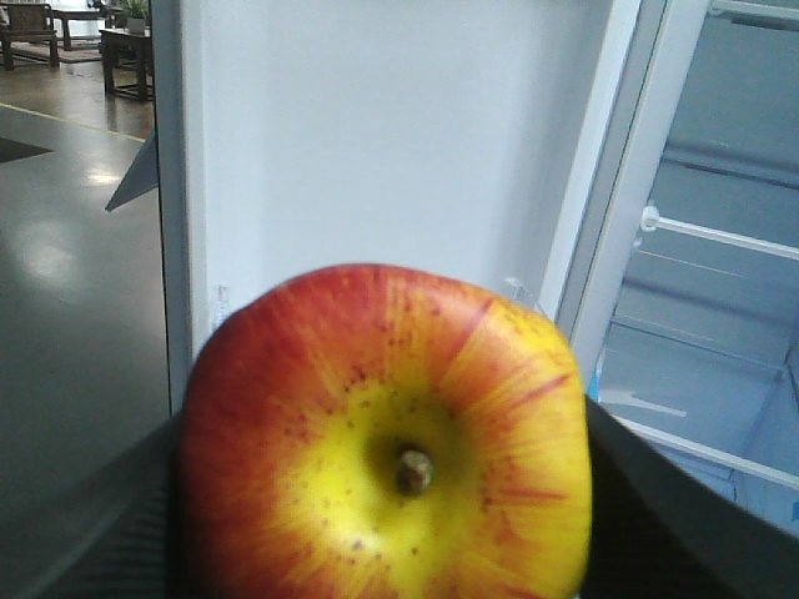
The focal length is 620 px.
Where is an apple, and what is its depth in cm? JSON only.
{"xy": [388, 437], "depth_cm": 8.9}
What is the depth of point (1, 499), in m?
1.763
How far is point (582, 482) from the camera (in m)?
0.084
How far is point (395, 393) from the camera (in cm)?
8.8
